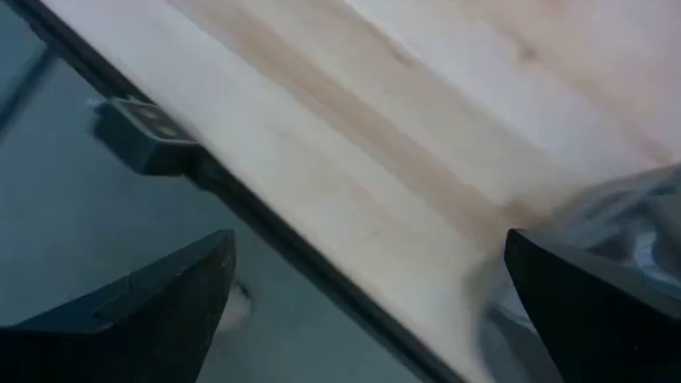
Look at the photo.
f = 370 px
(1) Say which is more distant from the camera: the surface at (46, 46) or the surface at (352, 102).
Solution: The surface at (46, 46), by depth.
(2) How far from the camera would you say the surface at (140, 118) is? A rough figure will do.
Solution: Around 228 mm.
(3) So is the surface at (347, 80) further from the camera than 100 mm, would you say? True or false?
Solution: true
(4) How far is the surface at (445, 281) from me, looking through this camera? A rough figure will do.
Solution: Approximately 241 mm.
(5) What distance separates the surface at (485, 87) from the camera? A rough figure will do.
Solution: Maybe 232 mm.
